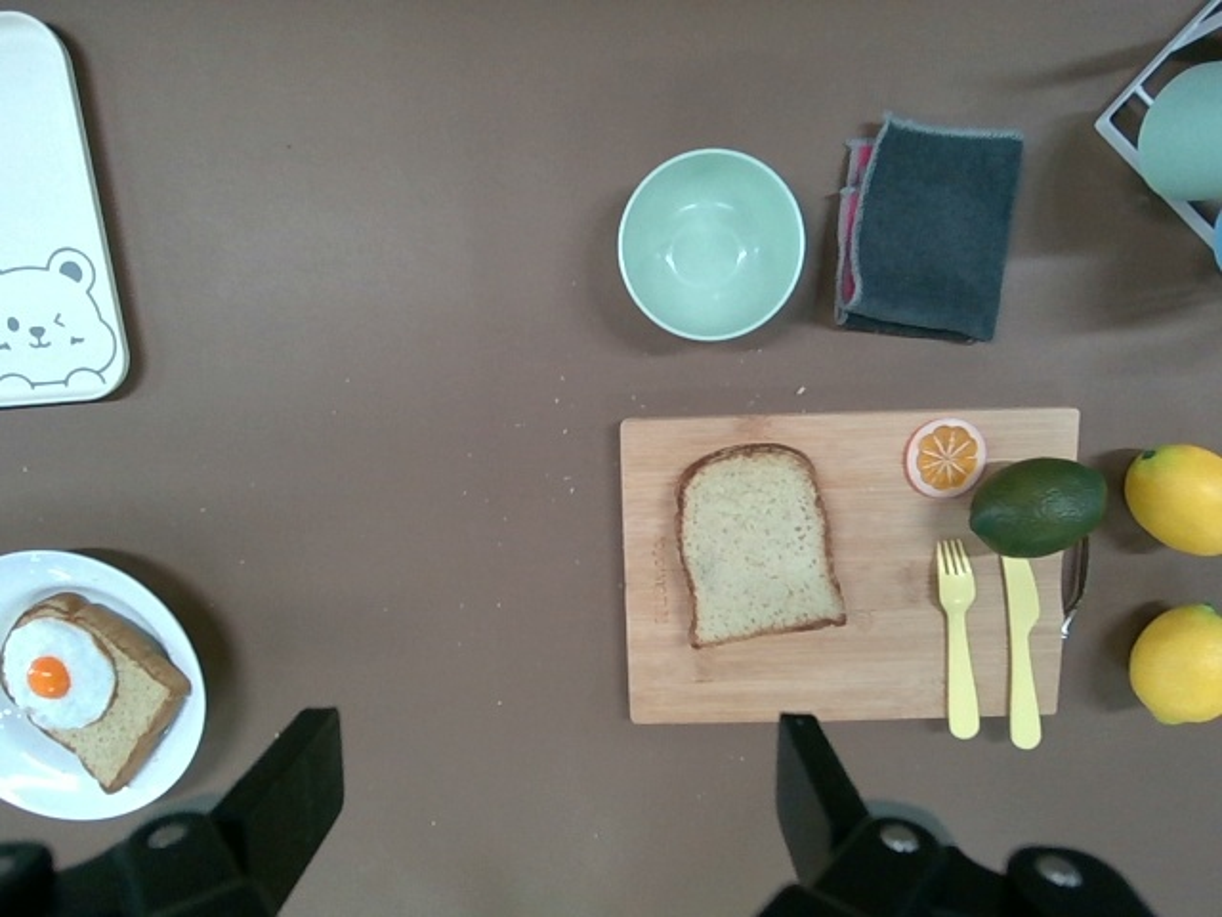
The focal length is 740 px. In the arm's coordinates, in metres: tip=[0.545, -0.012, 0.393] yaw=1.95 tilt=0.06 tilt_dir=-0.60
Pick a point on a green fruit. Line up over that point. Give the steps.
Green fruit: pixel (1041, 505)
Spot straight below the gripper: (620, 466)
Gap right in the image ≈ 0.274 m
Gap up in the image ≈ -0.019 m
Image right, in the arm's axes = (cos(yaw), sin(yaw)) = (cos(1.95), sin(1.95)) = (-0.370, 0.929)
Image up, in the arm's axes = (-sin(yaw), cos(yaw)) = (-0.929, -0.370)
Move = gap right · image right + gap up · image up = 0.274 · (-0.370, 0.929) + (-0.019) · (-0.929, -0.370) = (-0.084, 0.262) m
New position = tip + move = (0.545, -0.012) + (-0.084, 0.262) = (0.461, 0.250) m
Length of the move = √((-0.084)² + 0.262²) = 0.275 m
Lined up already (within 0.02 m)? 0.275 ≥ 0.02, so no
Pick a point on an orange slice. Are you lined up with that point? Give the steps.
Orange slice: pixel (944, 459)
Spot straight below the gripper: (620, 466)
Gap right in the image ≈ 0.232 m
Gap up in the image ≈ 0.003 m
Image right, in the arm's axes = (cos(yaw), sin(yaw)) = (cos(1.95), sin(1.95)) = (-0.370, 0.929)
Image up, in the arm's axes = (-sin(yaw), cos(yaw)) = (-0.929, -0.370)
Move = gap right · image right + gap up · image up = 0.232 · (-0.370, 0.929) + 0.003 · (-0.929, -0.370) = (-0.089, 0.214) m
New position = tip + move = (0.545, -0.012) + (-0.089, 0.214) = (0.456, 0.202) m
Length of the move = √((-0.089)² + 0.214²) = 0.232 m
Lined up (within 0.02 m)? 0.232 ≥ 0.02, so no
